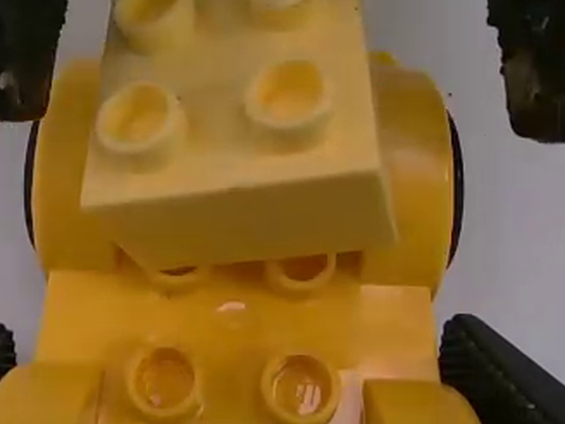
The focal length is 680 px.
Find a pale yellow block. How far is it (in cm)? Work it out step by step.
Position in the image: (238, 90)
Endpoints: (96, 127), (372, 86)
Size in the image = sqrt((372 - 96)**2 + (127 - 86)**2) = 279 px
True size ~ 3.1 cm
Depth = focal length * true size / size in the image = 680 * 3.1 / 279 = 7.6 cm
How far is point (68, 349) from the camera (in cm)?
8.4
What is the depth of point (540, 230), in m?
0.120
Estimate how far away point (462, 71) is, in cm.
13.9
